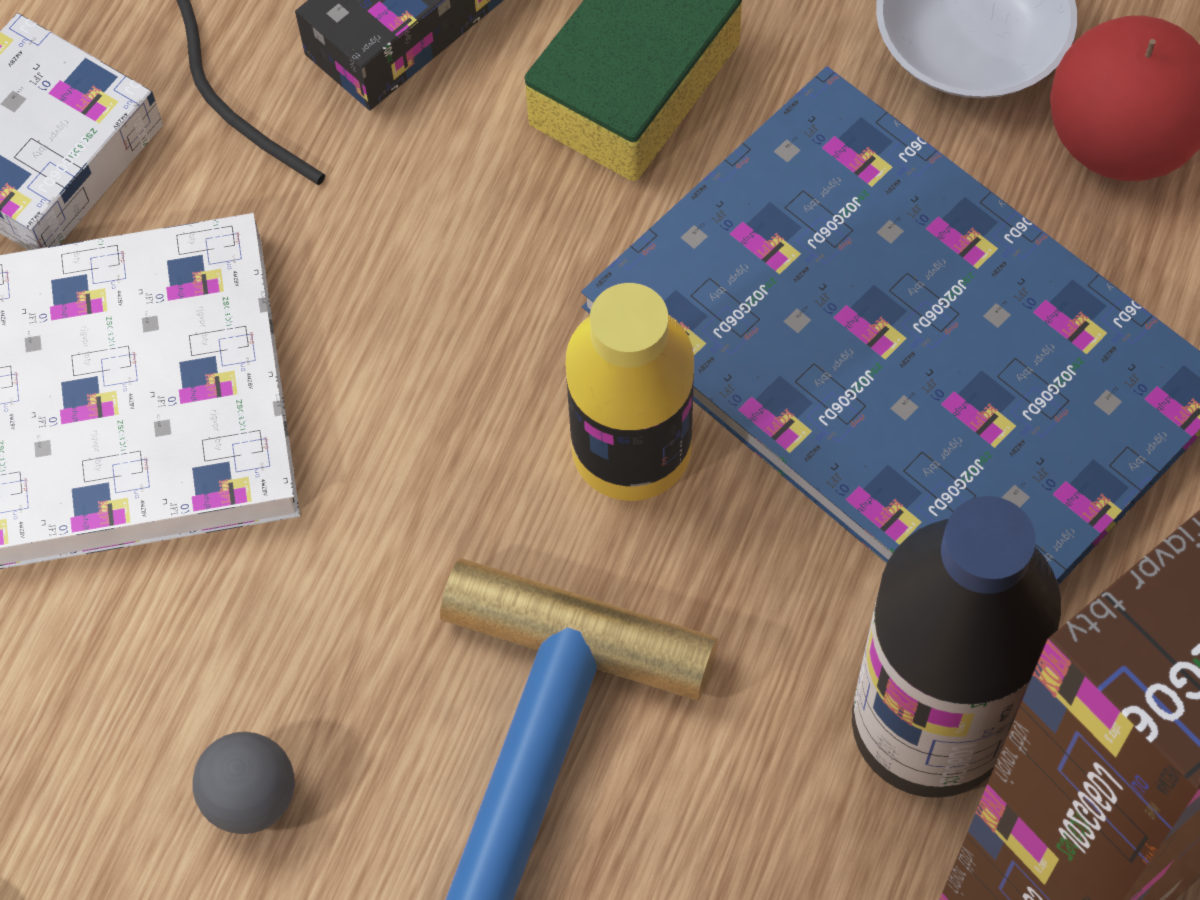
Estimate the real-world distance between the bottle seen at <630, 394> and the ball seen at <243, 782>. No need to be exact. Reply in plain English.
Straight line: 0.21 m.
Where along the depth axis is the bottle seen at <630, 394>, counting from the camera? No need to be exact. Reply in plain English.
0.94 m, roughly.
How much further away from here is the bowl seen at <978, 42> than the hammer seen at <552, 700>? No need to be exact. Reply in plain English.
0.15 m behind.
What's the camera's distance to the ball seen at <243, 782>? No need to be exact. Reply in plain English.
The depth is 0.93 m.
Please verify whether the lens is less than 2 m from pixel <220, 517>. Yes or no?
yes
